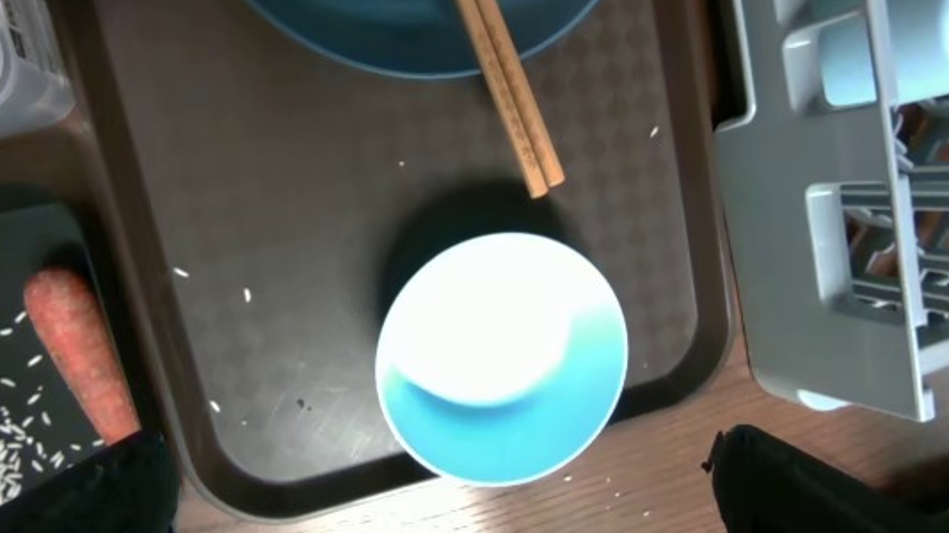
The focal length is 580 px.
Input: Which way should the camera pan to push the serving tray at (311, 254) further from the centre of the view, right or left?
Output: right
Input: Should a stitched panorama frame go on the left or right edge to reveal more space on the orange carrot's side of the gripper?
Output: left
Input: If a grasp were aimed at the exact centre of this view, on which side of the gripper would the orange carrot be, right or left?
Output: left
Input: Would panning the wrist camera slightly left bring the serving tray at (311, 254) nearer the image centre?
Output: yes
